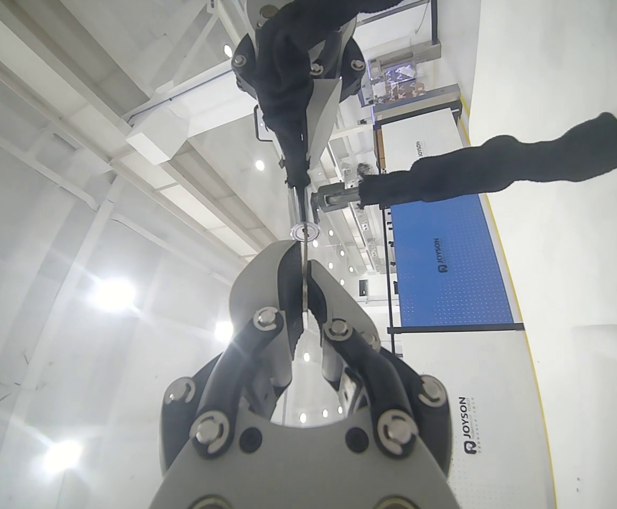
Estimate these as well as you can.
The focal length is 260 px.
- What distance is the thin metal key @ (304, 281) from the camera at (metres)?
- 0.119 metres
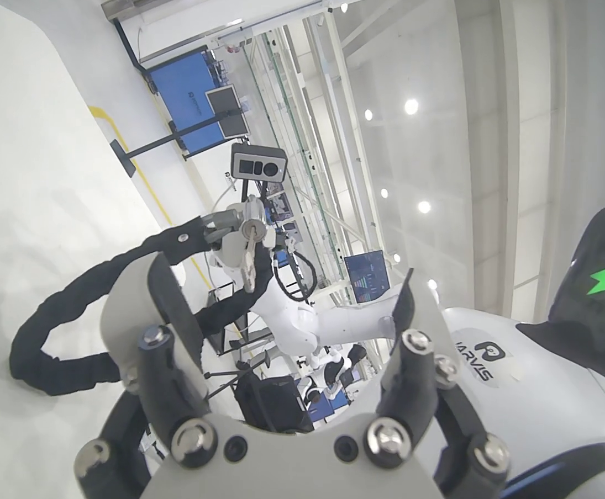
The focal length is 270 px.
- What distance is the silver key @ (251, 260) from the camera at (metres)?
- 0.209 metres
